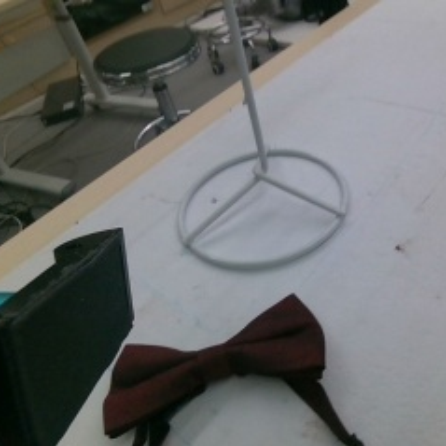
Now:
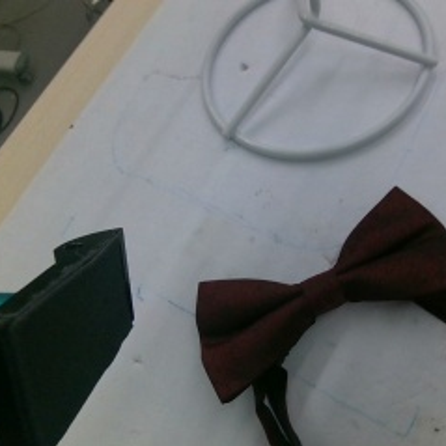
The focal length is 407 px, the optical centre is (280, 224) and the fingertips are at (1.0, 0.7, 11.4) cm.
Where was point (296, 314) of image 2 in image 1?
[186, 372]
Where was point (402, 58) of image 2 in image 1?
[323, 209]
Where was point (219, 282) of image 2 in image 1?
[139, 346]
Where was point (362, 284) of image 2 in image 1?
[243, 356]
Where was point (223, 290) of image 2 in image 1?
[139, 352]
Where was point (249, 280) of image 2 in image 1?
[161, 347]
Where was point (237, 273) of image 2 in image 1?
[159, 344]
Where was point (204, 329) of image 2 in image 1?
[116, 379]
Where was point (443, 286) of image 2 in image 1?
[303, 365]
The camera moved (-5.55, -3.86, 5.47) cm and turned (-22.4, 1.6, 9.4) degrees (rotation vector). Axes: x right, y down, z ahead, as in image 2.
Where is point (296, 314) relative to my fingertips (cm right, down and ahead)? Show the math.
Same point in image 1: (186, 372)
Lens distortion: small
With the camera's turn undone = (186, 372) rotated by (22.4, -1.6, -9.4) degrees = (192, 221)
Disparity in x = 192 - 296 = -104 px
Pixels from centre = 192 - 280 = -88 px
Depth = (focal length * move right - pixels from centre * move ahead) / disparity = (407 * (-5.55) - (-88) * 5.47) / (-104) = (-2258.85 - (-481.36)) / (-104) = -1777.49 / (-104) = 17.1 cm
Right of the camera = (x - centre x) * depth / focal length = (296 - 280) * 17.1 / 407 = 0.7 cm
Down from the camera = (y - centre y) * depth / focal length = (314 - 224) * 17.1 / 407 = 3.8 cm
Offset = (right, down, depth) - fingertips = (0.7, 3.8, 17.1) - (1.0, 0.7, 11.4) = (-0.3, 3.1, 5.7) cm
Between the fingers? no
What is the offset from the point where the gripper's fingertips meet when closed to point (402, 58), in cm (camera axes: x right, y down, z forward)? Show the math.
Same point in image 1: (323, 209)
Lens distortion: small
With the camera's turn undone = (323, 209) rotated by (22.4, -1.6, -9.4) degrees = (298, 33)
Disparity in x = 298 - 402 = -104 px
Pixels from centre = 298 - 280 = 18 px
Depth = (focal length * move right - pixels from centre * move ahead) / disparity = (407 * (-5.55) - 18 * 5.47) / (-104) = (-2258.85 - 98.46) / (-104) = -2357.31 / (-104) = 22.7 cm
Right of the camera = (x - centre x) * depth / focal length = (402 - 280) * 22.7 / 407 = 6.8 cm
Down from the camera = (y - centre y) * depth / focal length = (58 - 224) * 22.7 / 407 = -9.3 cm
Offset = (right, down, depth) - fingertips = (6.8, -9.3, 22.7) - (1.0, 0.7, 11.4) = (5.8, -10.0, 11.3) cm
Between the fingers? no
